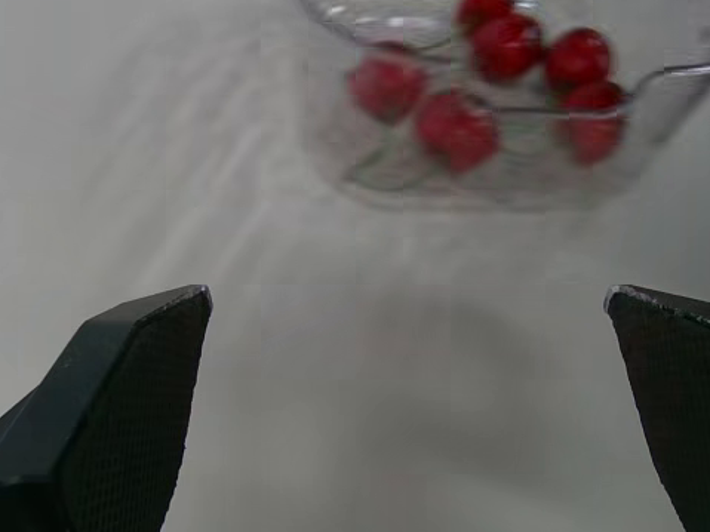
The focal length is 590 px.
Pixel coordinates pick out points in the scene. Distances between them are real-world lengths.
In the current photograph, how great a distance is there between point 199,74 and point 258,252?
0.097 metres

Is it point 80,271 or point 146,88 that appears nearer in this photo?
point 80,271

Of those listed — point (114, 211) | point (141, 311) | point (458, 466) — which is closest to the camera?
point (141, 311)

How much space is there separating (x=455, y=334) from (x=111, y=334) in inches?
5.34

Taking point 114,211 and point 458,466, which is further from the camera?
point 114,211

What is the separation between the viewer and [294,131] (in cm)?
23.8

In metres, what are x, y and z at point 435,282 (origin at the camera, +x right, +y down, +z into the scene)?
(0.028, 0.006, 0.203)

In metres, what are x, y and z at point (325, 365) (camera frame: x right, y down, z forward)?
(-0.009, 0.030, 0.180)

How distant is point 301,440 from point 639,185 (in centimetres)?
17.5

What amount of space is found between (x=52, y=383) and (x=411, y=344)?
134 mm

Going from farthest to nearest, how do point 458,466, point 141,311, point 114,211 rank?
point 114,211
point 458,466
point 141,311

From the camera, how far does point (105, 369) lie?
66mm

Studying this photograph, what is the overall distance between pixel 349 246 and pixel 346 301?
0.023m

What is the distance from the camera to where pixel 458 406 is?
173mm

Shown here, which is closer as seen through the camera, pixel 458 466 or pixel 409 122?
pixel 458 466

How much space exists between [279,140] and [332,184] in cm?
3.1

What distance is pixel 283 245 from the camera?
207 millimetres

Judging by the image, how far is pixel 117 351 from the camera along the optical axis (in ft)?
0.225

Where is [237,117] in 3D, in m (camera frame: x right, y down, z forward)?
(-0.048, -0.061, 0.239)

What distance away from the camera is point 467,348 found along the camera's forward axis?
7.40 inches

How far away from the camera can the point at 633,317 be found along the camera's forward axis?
9.3 centimetres

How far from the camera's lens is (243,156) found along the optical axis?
22.8 cm

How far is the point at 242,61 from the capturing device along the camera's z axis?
25.7 centimetres
